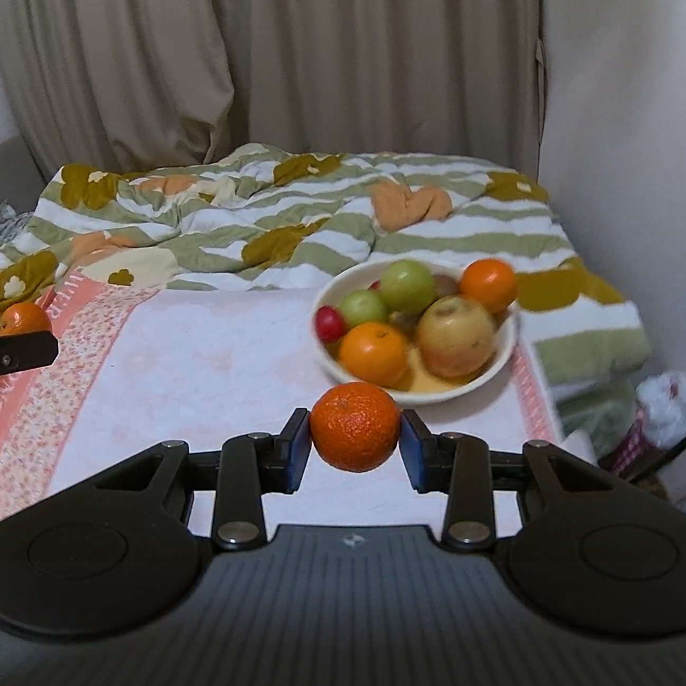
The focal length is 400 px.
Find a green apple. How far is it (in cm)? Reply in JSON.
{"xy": [406, 284], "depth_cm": 35.2}
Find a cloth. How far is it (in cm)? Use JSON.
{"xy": [398, 206], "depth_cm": 93.1}
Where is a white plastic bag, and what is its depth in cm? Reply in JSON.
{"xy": [667, 396], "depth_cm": 59.0}
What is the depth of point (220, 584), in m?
0.044
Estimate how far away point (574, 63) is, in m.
0.833
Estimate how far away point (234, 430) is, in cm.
33.1
